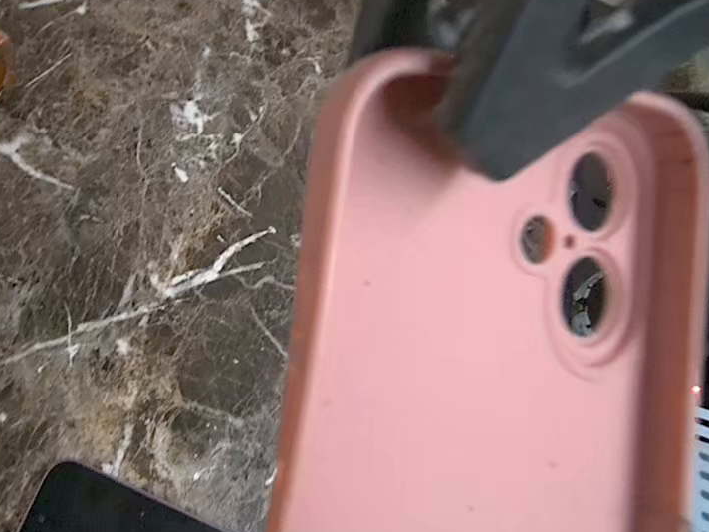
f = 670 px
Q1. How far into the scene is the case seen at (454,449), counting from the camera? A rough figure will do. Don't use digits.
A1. Eleven centimetres.

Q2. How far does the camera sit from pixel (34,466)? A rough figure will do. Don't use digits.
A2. Thirty-two centimetres.

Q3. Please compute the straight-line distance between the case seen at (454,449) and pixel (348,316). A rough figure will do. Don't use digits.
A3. Three centimetres.

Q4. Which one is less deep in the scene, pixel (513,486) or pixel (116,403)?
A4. Pixel (513,486).

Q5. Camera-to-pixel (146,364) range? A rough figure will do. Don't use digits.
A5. Thirty-six centimetres.

